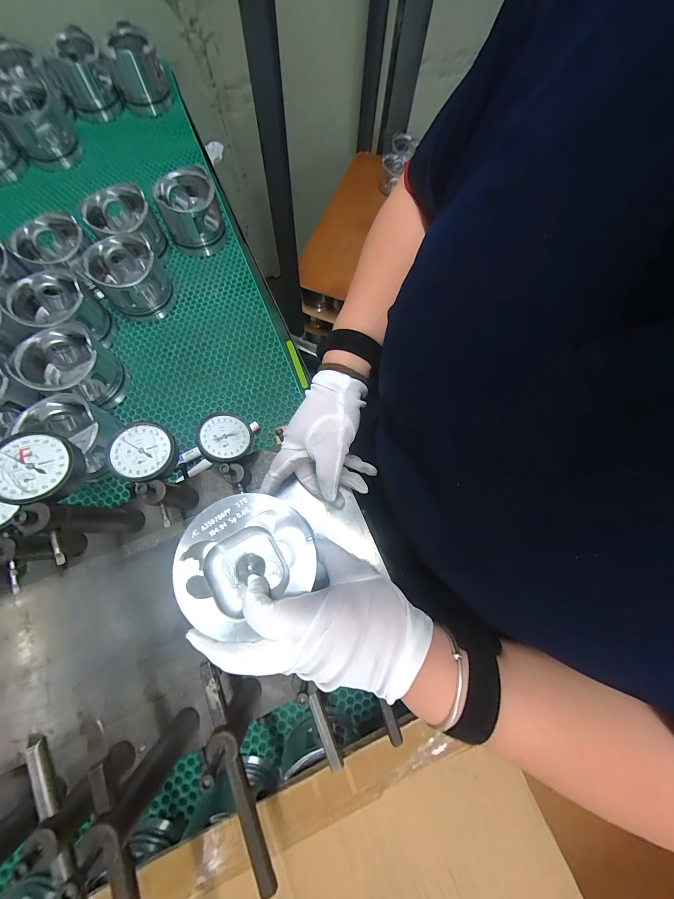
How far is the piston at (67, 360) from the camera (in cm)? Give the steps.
Edge pixels: (9, 356), (128, 382)
Actual span ≈ 18.2 cm
Span in the image = sqrt((128 - 9)^2 + (382 - 356)^2) = 122 px
Focal length ≈ 300 px
Distance = focal length * actual span / span in the image = 300 * 18.2 / 122 = 44.8 cm
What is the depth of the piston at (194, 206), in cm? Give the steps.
Edge pixels: (175, 169), (211, 255)
Actual span ≈ 17.4 cm
Span in the image = sqrt((211 - 175)^2 + (255 - 169)^2) = 93 px
Distance = focal length * actual span / span in the image = 300 * 17.4 / 93 = 56.1 cm
